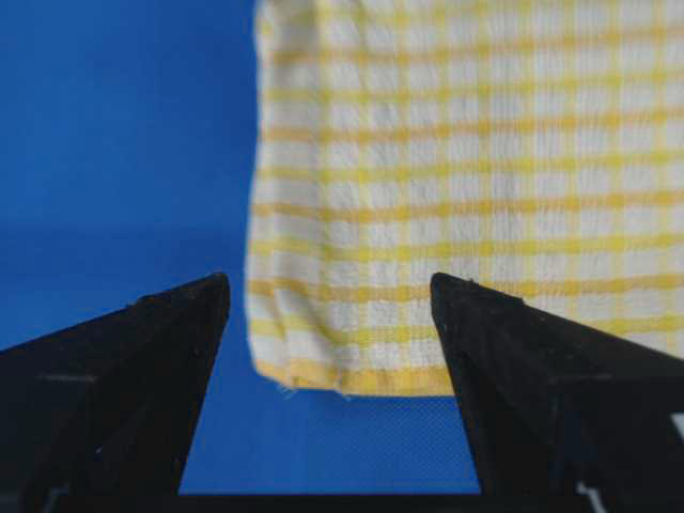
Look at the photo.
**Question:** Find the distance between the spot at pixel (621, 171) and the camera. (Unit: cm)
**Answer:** Somewhere near 21.5 centimeters.

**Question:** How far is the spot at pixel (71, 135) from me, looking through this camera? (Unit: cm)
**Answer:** The depth is 26.4 centimeters.

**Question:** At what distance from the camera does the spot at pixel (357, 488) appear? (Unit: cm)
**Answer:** Close to 22.3 centimeters.

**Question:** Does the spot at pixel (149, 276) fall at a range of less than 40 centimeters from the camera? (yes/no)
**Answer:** Yes

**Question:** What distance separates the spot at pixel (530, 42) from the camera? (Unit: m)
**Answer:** Roughly 0.225 meters from the viewpoint.

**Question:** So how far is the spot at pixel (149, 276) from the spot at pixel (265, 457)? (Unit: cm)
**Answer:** Just about 7.6 centimeters.

